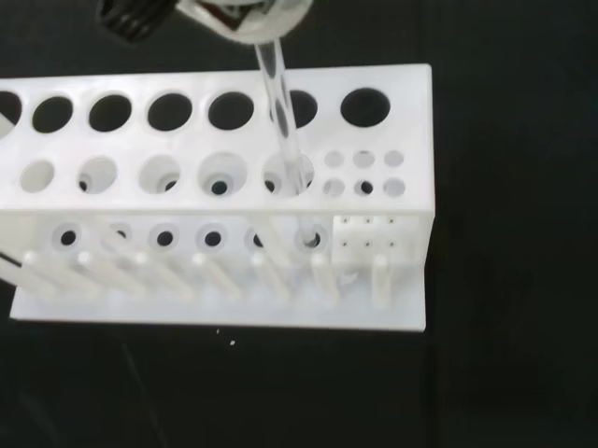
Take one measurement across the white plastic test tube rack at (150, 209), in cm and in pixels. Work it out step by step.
Actual span ~ 13.2 cm
Edges: (217, 73), (217, 324)
Span in the image = 324 - 73 = 251 px
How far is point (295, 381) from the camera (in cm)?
29.5
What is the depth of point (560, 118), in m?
0.333
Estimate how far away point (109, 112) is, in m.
0.375
